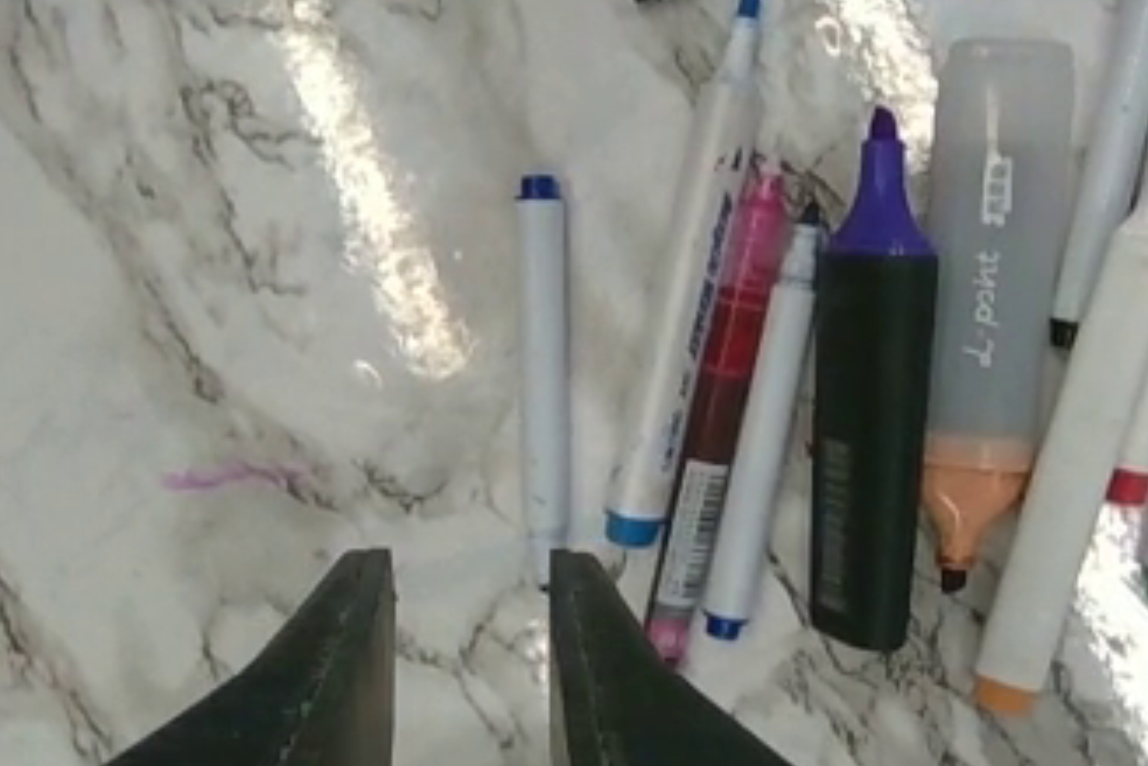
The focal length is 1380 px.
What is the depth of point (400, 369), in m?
0.293
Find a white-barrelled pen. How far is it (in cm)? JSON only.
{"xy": [747, 519], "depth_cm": 26.9}
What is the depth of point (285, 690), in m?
0.103
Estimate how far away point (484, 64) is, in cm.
28.2
